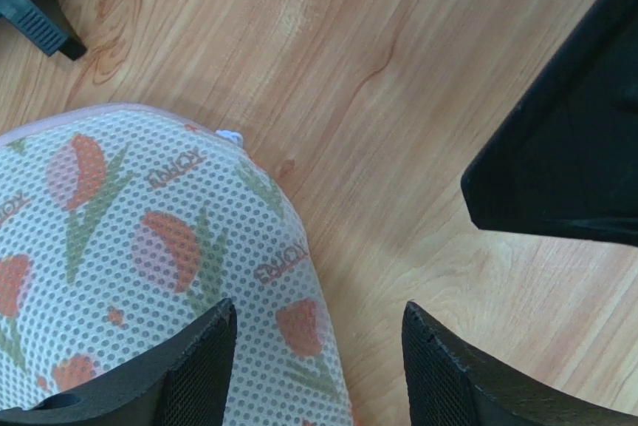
lateral correction for the laundry bag at (86, 237) ... Left.
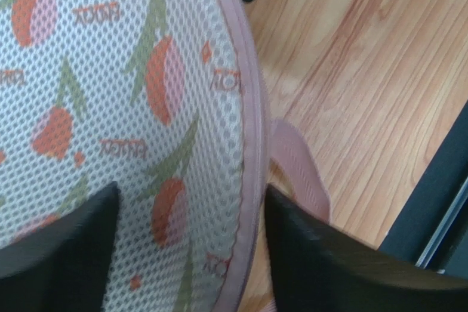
lateral correction for the pink zipper edging at (251, 133) ... Right.
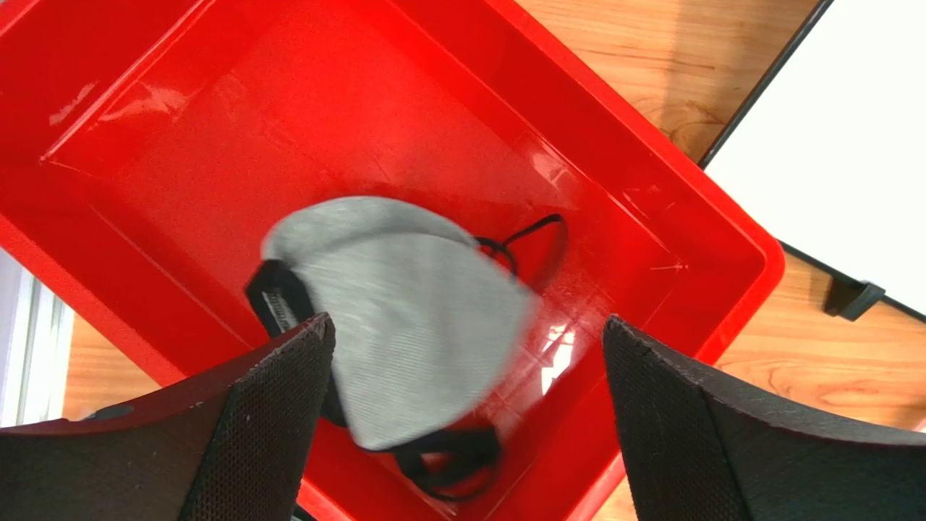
lateral correction for the bra at (401, 315) ... Left.
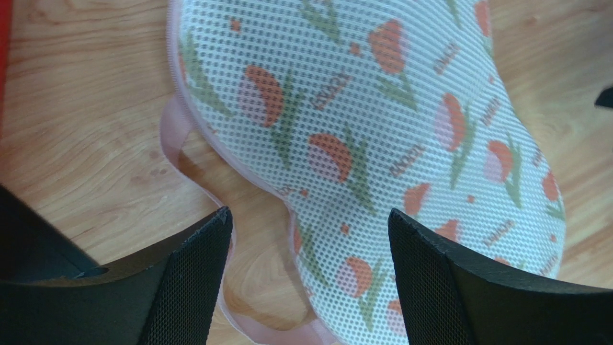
lateral correction for the laundry bag at (374, 122) ... Right.
